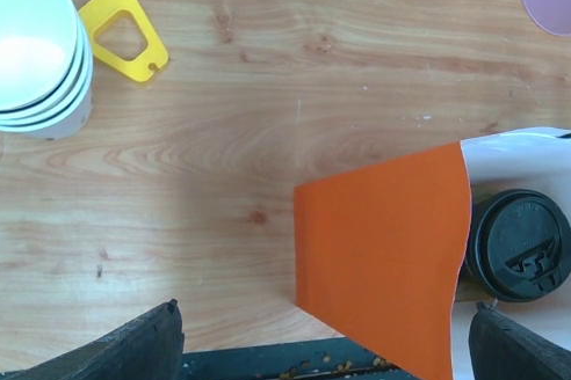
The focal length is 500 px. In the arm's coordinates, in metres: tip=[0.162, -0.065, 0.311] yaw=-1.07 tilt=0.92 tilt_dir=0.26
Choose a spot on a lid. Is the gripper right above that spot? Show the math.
Lid: pixel (521, 254)
Going straight down, the gripper lands at: (220, 266)
Error right in the image ≈ 0.213 m
Error up in the image ≈ 0.016 m
Image right, in the arm's axes = (cos(yaw), sin(yaw)) = (cos(-1.07), sin(-1.07)) = (0.480, -0.877)
Image up, in the arm's axes = (-sin(yaw), cos(yaw)) = (0.877, 0.480)
Move = error right × image right + error up × image up = 0.213 × (0.480, -0.877) + 0.016 × (0.877, 0.480) = (0.116, -0.179) m
Goal = tip + move = (0.162, -0.065) + (0.116, -0.179) = (0.278, -0.244) m
Length of the move = √(0.116² + (-0.179)²) = 0.213 m
Lined up (within 0.02 m)? 0.213 ≥ 0.02, so no
